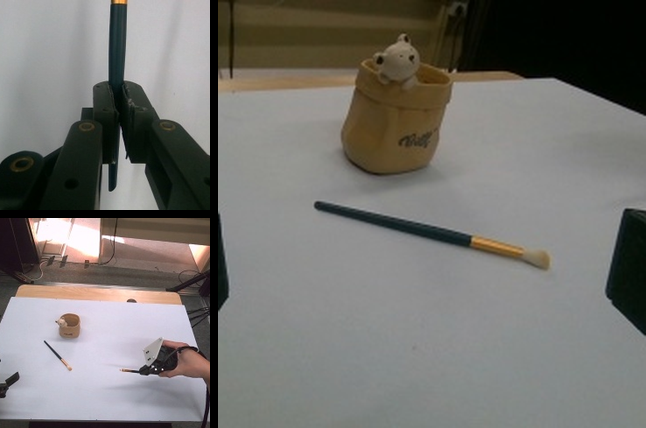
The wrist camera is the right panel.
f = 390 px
Quick check: width of the holder located at column 397, row 125? Report lengths in millimeters. Roughly is fine. Answer: 73
For this image, determine the depth of the holder located at column 397, row 125. Report lengths in millimeters. Roughly is fine. Answer: 296
